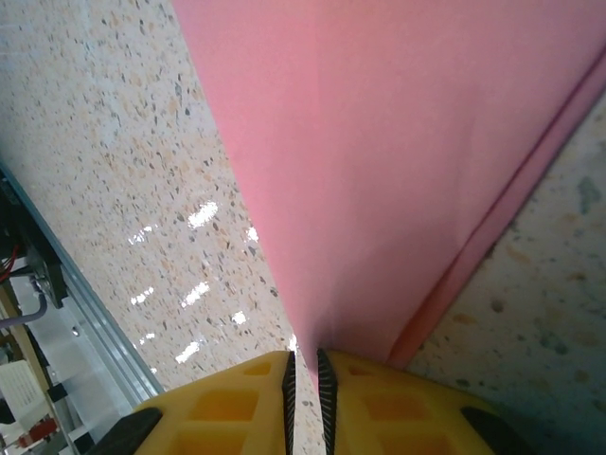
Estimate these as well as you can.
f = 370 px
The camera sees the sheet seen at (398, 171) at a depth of 0.062 m.
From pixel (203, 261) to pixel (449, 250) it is 0.085 m.
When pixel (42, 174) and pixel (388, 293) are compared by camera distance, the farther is pixel (42, 174).
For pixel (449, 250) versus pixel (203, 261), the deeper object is pixel (203, 261).
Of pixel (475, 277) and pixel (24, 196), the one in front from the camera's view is pixel (475, 277).
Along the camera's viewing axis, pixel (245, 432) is 0.057 m out.
